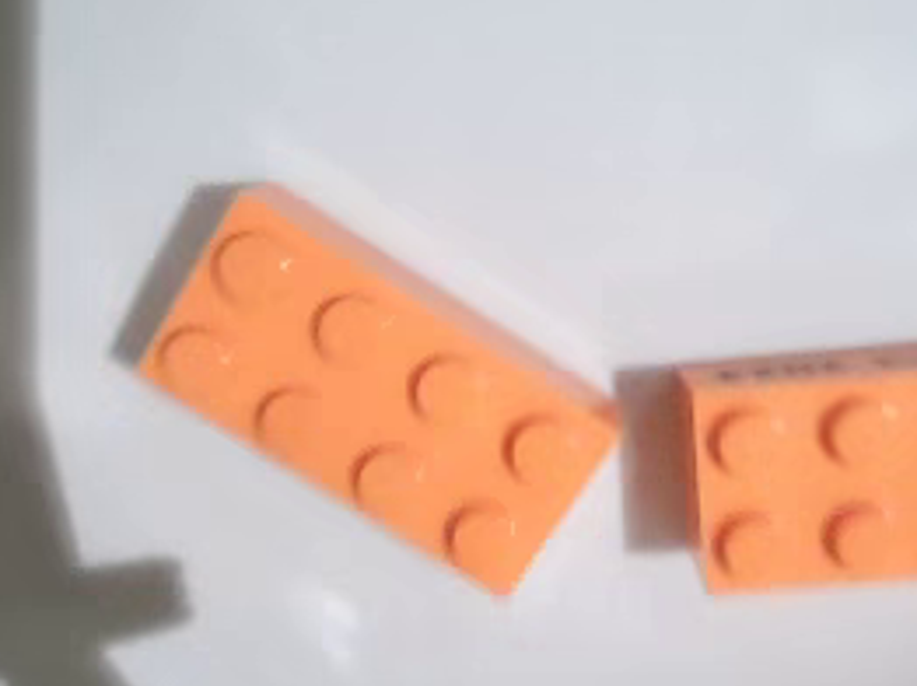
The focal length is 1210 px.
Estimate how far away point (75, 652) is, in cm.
10.6
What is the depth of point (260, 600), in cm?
11.0
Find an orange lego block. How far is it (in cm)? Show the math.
Position in the image: (302, 341)
Edges: (193, 270), (564, 509)
Size in the image = √((564 − 193)² + (509 − 270)²) = 441 px
Physical size ≈ 3.7 cm
Depth = focal length × physical size / size in the image = 1210 × 3.7 / 441 = 10.2 cm
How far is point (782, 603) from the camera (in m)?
0.115
